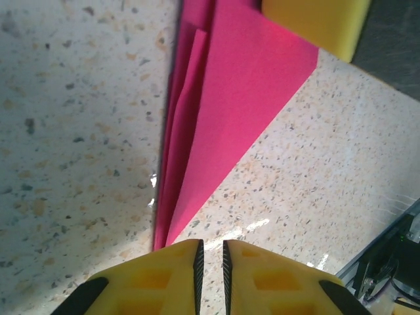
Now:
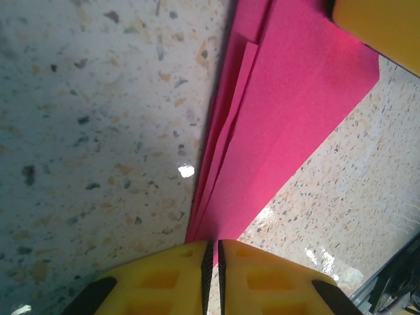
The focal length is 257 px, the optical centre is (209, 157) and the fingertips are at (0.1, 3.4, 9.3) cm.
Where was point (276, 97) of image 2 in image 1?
[227, 77]
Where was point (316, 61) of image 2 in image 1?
[257, 49]
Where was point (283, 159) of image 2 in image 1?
[239, 131]
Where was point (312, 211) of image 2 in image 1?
[276, 184]
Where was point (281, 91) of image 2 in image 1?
[231, 72]
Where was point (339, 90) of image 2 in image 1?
[280, 74]
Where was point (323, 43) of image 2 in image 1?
[262, 34]
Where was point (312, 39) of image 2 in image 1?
[252, 30]
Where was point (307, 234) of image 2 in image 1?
[274, 206]
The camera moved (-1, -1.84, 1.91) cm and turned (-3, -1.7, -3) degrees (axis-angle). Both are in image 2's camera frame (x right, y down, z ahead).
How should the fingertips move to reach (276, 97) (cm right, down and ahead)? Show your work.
In image 1: (227, 77)
Lens distortion: small
Corrected for the turn = (227, 77) rotated by (3, 1.7, 3) degrees = (240, 63)
Shift in x = 240 - 276 = -36 px
Pixels from centre = 240 - 209 = 31 px
Depth = (focal length · move right - pixels from centre · move ahead) / shift = (257 · (-1) - 31 · 1.91) / (-36) = (-257 - 59.21) / (-36) = -316.21 / (-36) = 8.8 cm
Right of the camera = (x - centre x) · depth / focal length = (276 - 209) · 8.8 / 257 = 2.3 cm
Down from the camera = (y - centre y) · depth / focal length = (97 - 157) · 8.8 / 257 = -2.1 cm
From the fingertips = (right, down, depth) - fingertips = (2.3, -2.1, 8.8) - (0.1, 3.4, 9.3) = (2.2, -5.5, -0.5) cm
Between the fingers? no
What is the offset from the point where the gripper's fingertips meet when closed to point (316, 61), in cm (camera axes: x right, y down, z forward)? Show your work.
In image 1: (257, 49)
Lens distortion: small
Corrected for the turn = (257, 49) rotated by (3, 1.7, 3) degrees = (272, 35)
Shift in x = 272 - 316 = -44 px
Pixels from centre = 272 - 209 = 63 px
Depth = (focal length · move right - pixels from centre · move ahead) / shift = (257 · (-1) - 63 · 1.91) / (-44) = (-257 - 120.33) / (-44) = -377.33 / (-44) = 8.6 cm
Right of the camera = (x - centre x) · depth / focal length = (316 - 209) · 8.6 / 257 = 3.6 cm
Down from the camera = (y - centre y) · depth / focal length = (61 - 157) · 8.6 / 257 = -3.2 cm
From the fingertips = (right, down, depth) - fingertips = (3.6, -3.2, 8.6) - (0.1, 3.4, 9.3) = (3.5, -6.6, -0.7) cm
Between the fingers? no
